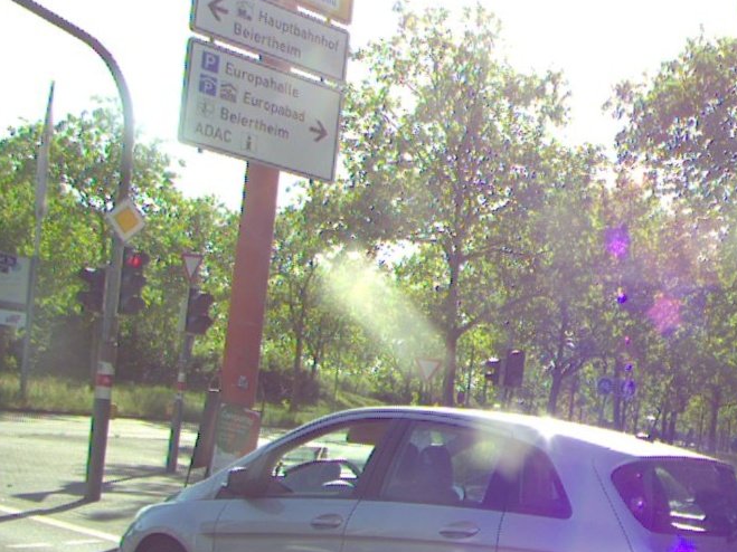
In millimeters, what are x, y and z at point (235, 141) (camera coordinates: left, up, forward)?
(1443, 1458, 13907)

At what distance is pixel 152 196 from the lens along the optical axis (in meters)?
44.5

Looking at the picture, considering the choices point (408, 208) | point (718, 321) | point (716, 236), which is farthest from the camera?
point (408, 208)

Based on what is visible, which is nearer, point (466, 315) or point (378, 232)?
point (466, 315)

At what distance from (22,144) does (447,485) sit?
39.9m

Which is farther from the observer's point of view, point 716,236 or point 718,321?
point 716,236

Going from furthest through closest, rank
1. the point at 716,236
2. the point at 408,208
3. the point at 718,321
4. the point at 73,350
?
the point at 73,350, the point at 408,208, the point at 716,236, the point at 718,321

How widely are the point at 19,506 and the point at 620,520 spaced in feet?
34.5

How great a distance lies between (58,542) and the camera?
11057mm

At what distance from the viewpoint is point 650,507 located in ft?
15.9

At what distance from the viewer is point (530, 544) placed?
5.01 m

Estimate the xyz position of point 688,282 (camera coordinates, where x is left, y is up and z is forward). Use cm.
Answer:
(-896, -1, 3052)

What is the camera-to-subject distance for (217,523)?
6.57 m

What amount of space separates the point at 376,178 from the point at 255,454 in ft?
97.3

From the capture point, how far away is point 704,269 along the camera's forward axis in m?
30.1

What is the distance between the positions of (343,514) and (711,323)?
83.7ft

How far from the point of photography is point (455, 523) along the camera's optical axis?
17.6 ft

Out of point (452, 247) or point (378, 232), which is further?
point (378, 232)

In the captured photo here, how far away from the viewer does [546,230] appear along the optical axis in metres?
33.5

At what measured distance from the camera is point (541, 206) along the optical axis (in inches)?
1334

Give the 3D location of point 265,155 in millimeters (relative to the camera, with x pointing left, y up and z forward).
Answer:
(1129, 1335, 14093)

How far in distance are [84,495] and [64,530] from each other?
11.3 ft

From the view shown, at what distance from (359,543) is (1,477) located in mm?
12090
